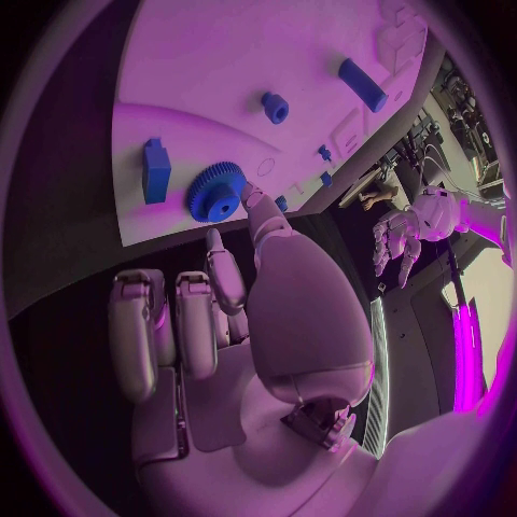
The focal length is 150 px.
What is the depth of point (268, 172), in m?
0.170
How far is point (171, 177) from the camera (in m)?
0.096
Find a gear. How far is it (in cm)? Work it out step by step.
Pixel: (215, 194)
Edges: (192, 217), (240, 169)
Apparent size = √((240 - 192)² + (217 - 169)²) = 68 px
Physical size ≈ 5.8 cm
Depth = focal length × physical size / apparent size = 150 × 5.8 / 68 = 12.8 cm
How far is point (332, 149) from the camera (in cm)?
20.3
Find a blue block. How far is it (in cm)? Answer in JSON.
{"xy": [155, 171], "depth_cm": 6.1}
